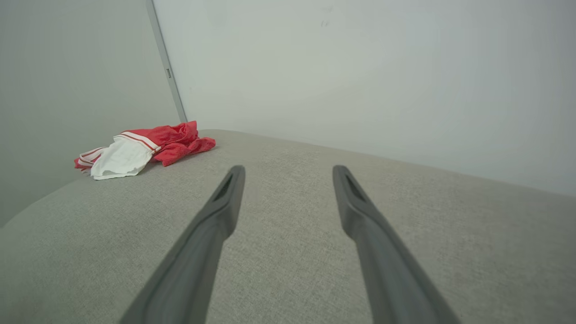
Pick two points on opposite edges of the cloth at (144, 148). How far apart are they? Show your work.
Actual span ≈ 27.0 cm
Edges: (78, 168), (198, 133)
Apparent span = sqrt((198 - 78)^2 + (168 - 133)^2) = 125 px
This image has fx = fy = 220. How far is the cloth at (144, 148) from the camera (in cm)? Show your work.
Depth = focal length * actual span / apparent span = 220 * 27.0 / 125 = 47.5 cm
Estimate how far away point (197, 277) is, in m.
0.06
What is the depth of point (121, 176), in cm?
42.6
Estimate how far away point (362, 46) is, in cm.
50.7
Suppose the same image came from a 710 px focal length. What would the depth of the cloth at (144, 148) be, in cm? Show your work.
Depth = focal length * actual span / apparent span = 710 * 27.0 / 125 = 153.4 cm
